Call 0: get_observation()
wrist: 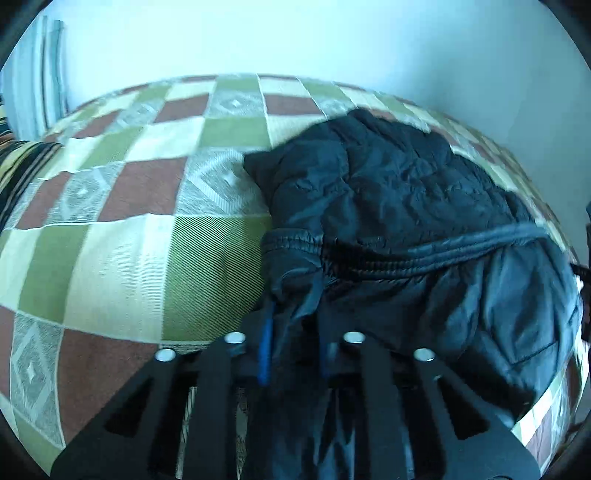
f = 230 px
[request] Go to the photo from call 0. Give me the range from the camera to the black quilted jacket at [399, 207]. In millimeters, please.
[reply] 170 mm
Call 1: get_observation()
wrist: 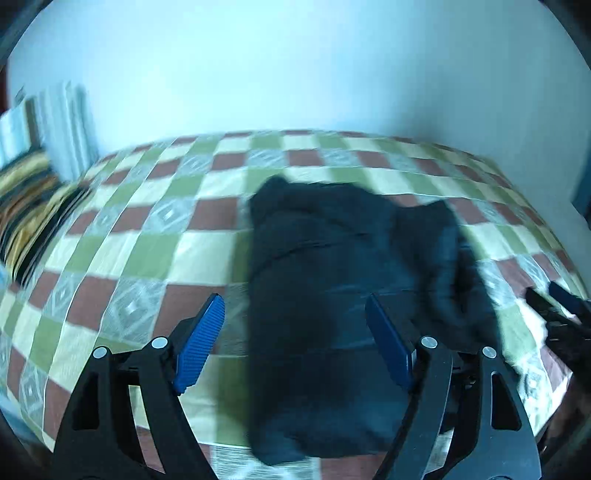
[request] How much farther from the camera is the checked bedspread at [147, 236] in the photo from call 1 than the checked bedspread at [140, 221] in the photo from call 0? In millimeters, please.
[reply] 159 mm
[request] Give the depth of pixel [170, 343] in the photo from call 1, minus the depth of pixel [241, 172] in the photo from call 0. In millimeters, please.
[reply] -133 mm
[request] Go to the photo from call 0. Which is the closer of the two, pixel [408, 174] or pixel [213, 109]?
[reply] pixel [408, 174]
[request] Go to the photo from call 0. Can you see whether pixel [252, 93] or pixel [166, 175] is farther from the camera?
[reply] pixel [252, 93]
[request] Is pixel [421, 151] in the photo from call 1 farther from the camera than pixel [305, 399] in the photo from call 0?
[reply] yes
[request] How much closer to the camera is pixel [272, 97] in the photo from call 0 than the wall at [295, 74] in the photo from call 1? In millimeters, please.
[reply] 181 mm
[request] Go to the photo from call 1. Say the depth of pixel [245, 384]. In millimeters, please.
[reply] 180 mm
